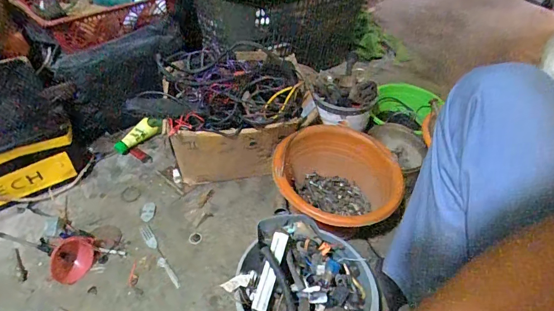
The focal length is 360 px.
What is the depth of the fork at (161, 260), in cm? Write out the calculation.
Edge pixels: (142, 225), (176, 288)
True span ≈ 14.7 cm
Apparent span = √((176 − 142)² + (288 − 225)²) = 72 px
Depth = focal length × true span ÷ apparent span = 360 × 14.7 ÷ 72 = 73.5 cm
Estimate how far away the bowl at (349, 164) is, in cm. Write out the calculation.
Edge pixels: (273, 179), (404, 179)
True span ≈ 27.4 cm
Apparent span = 404 − 273 = 131 px
Depth = focal length × true span ÷ apparent span = 360 × 27.4 ÷ 131 = 75.3 cm
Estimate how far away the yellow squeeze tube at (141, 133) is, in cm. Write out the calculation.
Edge pixels: (114, 149), (161, 119)
True span ≈ 14.4 cm
Apparent span = √((161 − 114)² + (149 − 119)²) = 56 px
Depth = focal length × true span ÷ apparent span = 360 × 14.4 ÷ 56 = 92.6 cm
